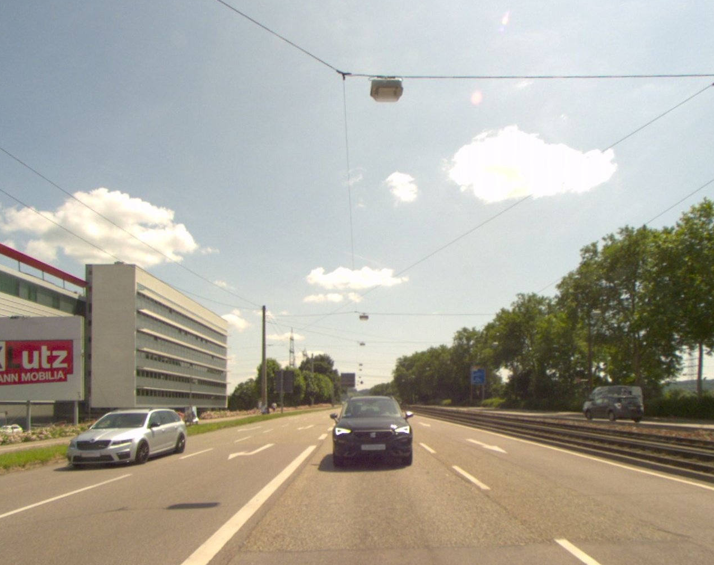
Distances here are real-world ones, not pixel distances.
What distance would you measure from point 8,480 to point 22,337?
55.8ft

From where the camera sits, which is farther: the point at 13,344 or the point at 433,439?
the point at 13,344

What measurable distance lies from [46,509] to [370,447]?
6236 mm

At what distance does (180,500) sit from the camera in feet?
26.6

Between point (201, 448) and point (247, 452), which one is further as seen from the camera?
point (201, 448)

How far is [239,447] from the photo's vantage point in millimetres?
17811

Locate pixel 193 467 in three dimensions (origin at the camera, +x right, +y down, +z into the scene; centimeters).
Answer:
(-419, 470, 1241)

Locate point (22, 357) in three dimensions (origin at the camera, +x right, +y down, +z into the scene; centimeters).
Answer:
(-1666, 389, 2559)

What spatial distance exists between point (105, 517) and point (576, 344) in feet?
205

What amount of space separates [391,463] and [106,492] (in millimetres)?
6567

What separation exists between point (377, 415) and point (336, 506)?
7.22 m

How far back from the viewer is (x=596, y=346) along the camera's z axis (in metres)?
49.6

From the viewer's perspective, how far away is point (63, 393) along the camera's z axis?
2514 centimetres

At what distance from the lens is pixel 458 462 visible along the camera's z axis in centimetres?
1221

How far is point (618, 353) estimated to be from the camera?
49.9m

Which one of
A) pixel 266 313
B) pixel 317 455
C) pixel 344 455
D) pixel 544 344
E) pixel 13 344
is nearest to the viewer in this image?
pixel 344 455

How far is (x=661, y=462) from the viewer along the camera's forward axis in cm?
1281

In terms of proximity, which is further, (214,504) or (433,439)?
(433,439)

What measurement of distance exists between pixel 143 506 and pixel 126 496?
1.29 meters

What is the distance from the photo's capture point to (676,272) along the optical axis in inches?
1610

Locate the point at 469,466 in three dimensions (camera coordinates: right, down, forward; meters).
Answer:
(2.72, 4.37, 11.52)

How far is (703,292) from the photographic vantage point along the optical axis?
38779mm

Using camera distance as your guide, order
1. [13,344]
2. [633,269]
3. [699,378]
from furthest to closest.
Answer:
[633,269] > [699,378] > [13,344]
